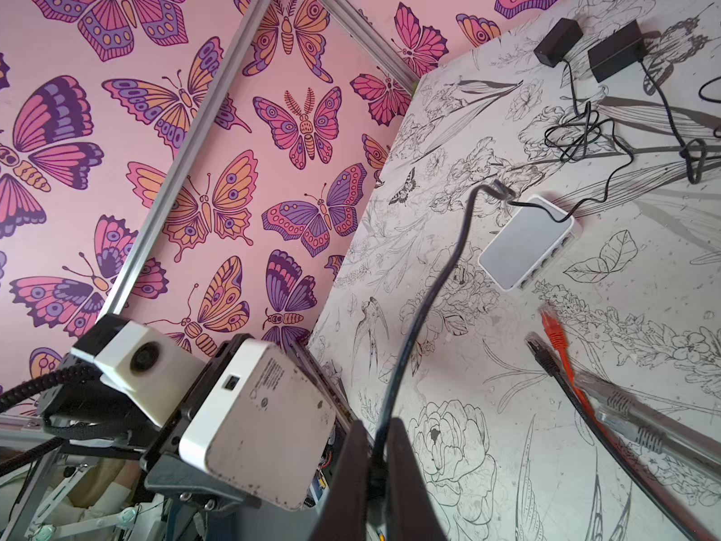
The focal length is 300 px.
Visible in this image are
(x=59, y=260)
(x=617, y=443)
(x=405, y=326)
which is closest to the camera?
(x=617, y=443)

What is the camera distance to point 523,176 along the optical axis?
15.88 inches

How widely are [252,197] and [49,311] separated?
0.416 metres

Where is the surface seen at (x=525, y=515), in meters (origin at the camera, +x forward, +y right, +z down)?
(0.274, 0.150, 0.208)

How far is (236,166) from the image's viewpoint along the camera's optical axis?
682 millimetres

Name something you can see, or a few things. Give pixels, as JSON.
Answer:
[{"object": "cable", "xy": [425, 308]}]

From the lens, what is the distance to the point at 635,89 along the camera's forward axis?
32.2 centimetres

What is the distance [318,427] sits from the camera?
23.8 centimetres

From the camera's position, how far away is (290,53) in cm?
68.6

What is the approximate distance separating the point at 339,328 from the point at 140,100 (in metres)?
0.564

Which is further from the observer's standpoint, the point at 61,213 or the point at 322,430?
the point at 61,213

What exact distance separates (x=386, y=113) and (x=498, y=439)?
75.7cm

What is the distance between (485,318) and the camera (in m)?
0.378

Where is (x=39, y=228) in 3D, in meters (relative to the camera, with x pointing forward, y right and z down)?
(0.570, -0.569, -0.071)

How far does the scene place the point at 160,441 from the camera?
23.9 centimetres

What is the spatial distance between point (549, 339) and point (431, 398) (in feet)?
0.552

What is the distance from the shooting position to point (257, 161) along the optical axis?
698 mm

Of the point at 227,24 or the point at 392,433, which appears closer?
the point at 392,433
